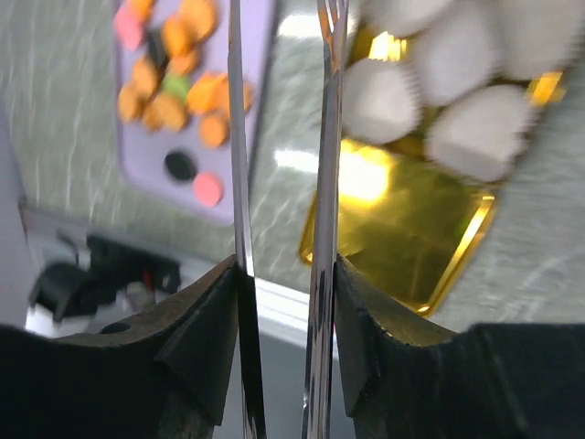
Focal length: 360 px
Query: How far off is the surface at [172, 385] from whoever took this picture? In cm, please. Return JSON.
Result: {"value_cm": 7.0}
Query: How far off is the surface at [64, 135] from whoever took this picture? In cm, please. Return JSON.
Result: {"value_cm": 57.9}
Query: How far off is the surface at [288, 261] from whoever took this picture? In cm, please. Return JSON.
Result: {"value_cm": 48.3}
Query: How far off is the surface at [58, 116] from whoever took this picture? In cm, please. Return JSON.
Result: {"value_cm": 56.7}
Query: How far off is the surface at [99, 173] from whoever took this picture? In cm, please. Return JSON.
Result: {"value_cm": 57.6}
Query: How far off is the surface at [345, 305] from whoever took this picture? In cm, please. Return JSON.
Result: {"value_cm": 10.2}
